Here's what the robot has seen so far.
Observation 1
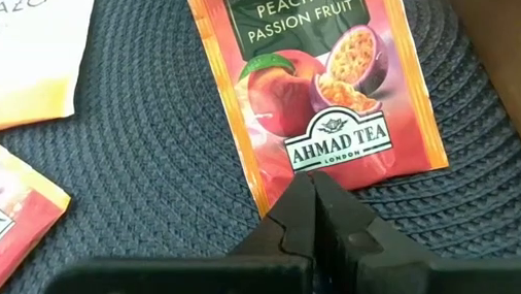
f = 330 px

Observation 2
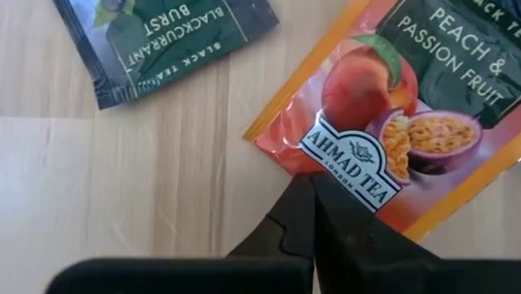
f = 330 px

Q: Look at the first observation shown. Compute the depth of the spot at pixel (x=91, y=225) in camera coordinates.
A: The depth is 11.6 cm.
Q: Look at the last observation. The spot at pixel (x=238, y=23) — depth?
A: Estimated at 11.2 cm.
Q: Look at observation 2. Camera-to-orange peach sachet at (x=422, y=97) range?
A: I'd estimate 9.3 cm.
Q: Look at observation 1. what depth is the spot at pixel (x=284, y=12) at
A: Its depth is about 9.8 cm.
